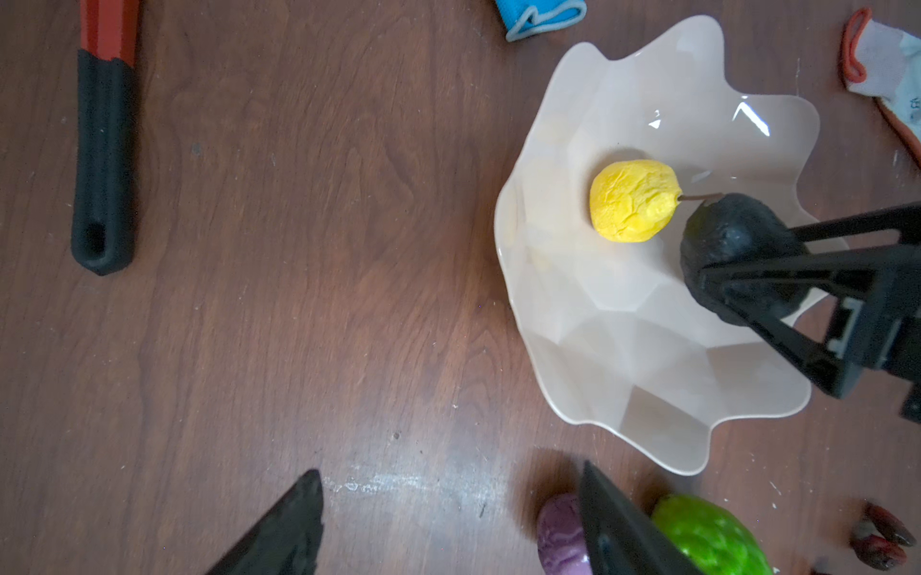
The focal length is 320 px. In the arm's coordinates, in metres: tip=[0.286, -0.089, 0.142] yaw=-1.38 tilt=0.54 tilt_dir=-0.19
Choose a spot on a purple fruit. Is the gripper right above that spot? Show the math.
Purple fruit: at (561, 537)
Spot straight below the gripper: (408, 381)
Error right in the image ≈ 0.094 m
Error up in the image ≈ -0.090 m
Image right, in the arm's axes = (cos(yaw), sin(yaw)) = (cos(-1.38), sin(-1.38)) = (0.190, -0.982)
Image up, in the arm's axes = (-sin(yaw), cos(yaw)) = (0.982, 0.190)
Move = error right × image right + error up × image up = 0.094 × (0.190, -0.982) + (-0.090) × (0.982, 0.190) = (-0.071, -0.109) m
Target = tip + move = (0.286, -0.089) + (-0.071, -0.109) = (0.215, -0.198) m
Length of the move = √((-0.071)² + (-0.109)²) = 0.130 m
Lined up (within 0.02 m)? 0.130 ≥ 0.02, so no
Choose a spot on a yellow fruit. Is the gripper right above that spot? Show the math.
Yellow fruit: at (634, 192)
Spot straight below the gripper: (408, 381)
Error right in the image ≈ 0.148 m
Error up in the image ≈ 0.119 m
Image right, in the arm's axes = (cos(yaw), sin(yaw)) = (cos(-1.38), sin(-1.38)) = (0.190, -0.982)
Image up, in the arm's axes = (-sin(yaw), cos(yaw)) = (0.982, 0.190)
Move = error right × image right + error up × image up = 0.148 × (0.190, -0.982) + 0.119 × (0.982, 0.190) = (0.145, -0.123) m
Target = tip + move = (0.286, -0.089) + (0.145, -0.123) = (0.431, -0.212) m
Length of the move = √(0.145² + (-0.123)²) = 0.190 m
Lined up (within 0.02 m)? 0.190 ≥ 0.02, so no
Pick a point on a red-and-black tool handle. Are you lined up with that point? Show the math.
Red-and-black tool handle: at (107, 82)
Spot straight below the gripper: (408, 381)
Error right in the image ≈ -0.164 m
Error up in the image ≈ 0.163 m
Image right, in the arm's axes = (cos(yaw), sin(yaw)) = (cos(-1.38), sin(-1.38)) = (0.190, -0.982)
Image up, in the arm's axes = (-sin(yaw), cos(yaw)) = (0.982, 0.190)
Move = error right × image right + error up × image up = -0.164 × (0.190, -0.982) + 0.163 × (0.982, 0.190) = (0.129, 0.192) m
Target = tip + move = (0.286, -0.089) + (0.129, 0.192) = (0.415, 0.103) m
Length of the move = √(0.129² + 0.192²) = 0.231 m
Lined up (within 0.02 m)? 0.231 ≥ 0.02, so no
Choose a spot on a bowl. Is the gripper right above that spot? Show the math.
Bowl: at (641, 364)
Spot straight below the gripper: (408, 381)
Error right in the image ≈ 0.165 m
Error up in the image ≈ 0.008 m
Image right, in the arm's axes = (cos(yaw), sin(yaw)) = (cos(-1.38), sin(-1.38)) = (0.190, -0.982)
Image up, in the arm's axes = (-sin(yaw), cos(yaw)) = (0.982, 0.190)
Move = error right × image right + error up × image up = 0.165 × (0.190, -0.982) + 0.008 × (0.982, 0.190) = (0.039, -0.161) m
Target = tip + move = (0.286, -0.089) + (0.039, -0.161) = (0.325, -0.250) m
Length of the move = √(0.039² + (-0.161)²) = 0.166 m
Lined up (within 0.02 m)? 0.166 ≥ 0.02, so no
